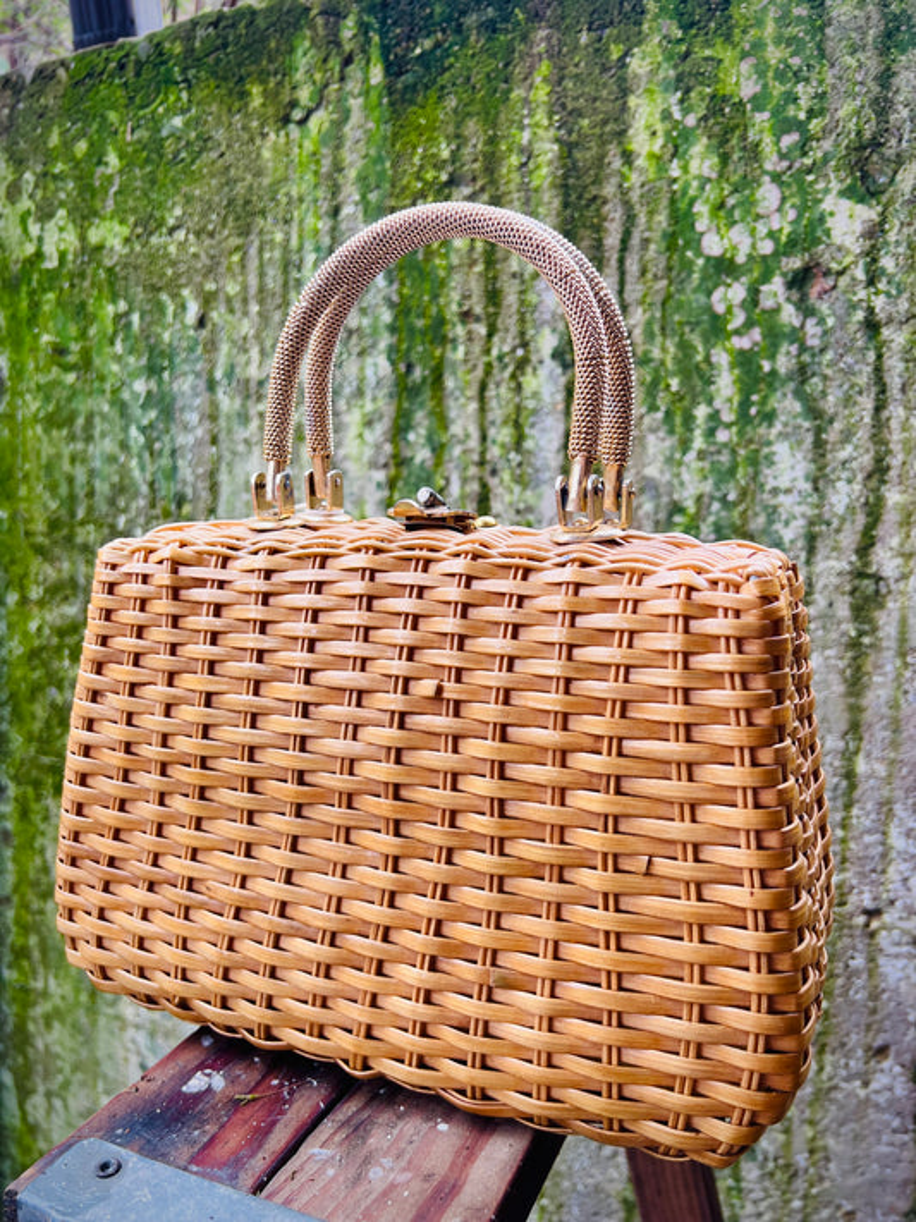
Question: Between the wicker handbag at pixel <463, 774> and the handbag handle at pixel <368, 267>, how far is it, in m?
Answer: Approx. 0.20 meters.

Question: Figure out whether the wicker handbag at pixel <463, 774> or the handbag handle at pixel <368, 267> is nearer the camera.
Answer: The wicker handbag.

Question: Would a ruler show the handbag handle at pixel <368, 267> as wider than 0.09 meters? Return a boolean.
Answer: True

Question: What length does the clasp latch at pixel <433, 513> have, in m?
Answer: Approx. 0.04 meters.

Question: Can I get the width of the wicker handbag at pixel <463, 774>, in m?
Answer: Approx. 0.28 meters.

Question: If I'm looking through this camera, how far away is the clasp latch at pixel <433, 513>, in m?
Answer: Approx. 0.43 meters.

